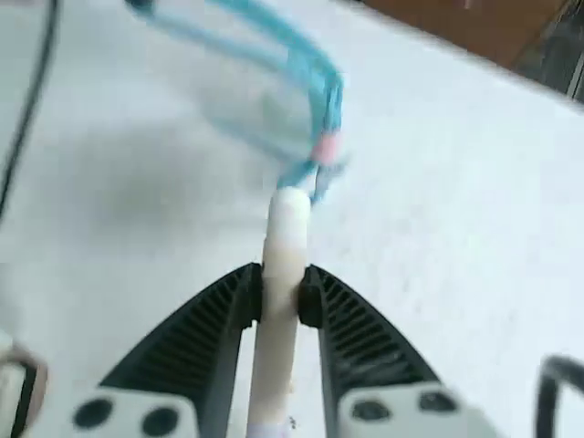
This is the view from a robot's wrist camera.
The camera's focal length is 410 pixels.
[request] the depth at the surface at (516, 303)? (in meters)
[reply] Its depth is about 0.356 m.
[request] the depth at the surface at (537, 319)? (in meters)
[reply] Its depth is about 0.352 m.
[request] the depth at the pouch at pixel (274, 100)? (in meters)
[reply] Its depth is about 0.419 m.
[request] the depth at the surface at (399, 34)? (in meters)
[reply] Its depth is about 0.468 m.
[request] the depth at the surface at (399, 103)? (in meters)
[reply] Its depth is about 0.429 m.
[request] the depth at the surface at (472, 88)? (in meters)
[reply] Its depth is about 0.444 m.
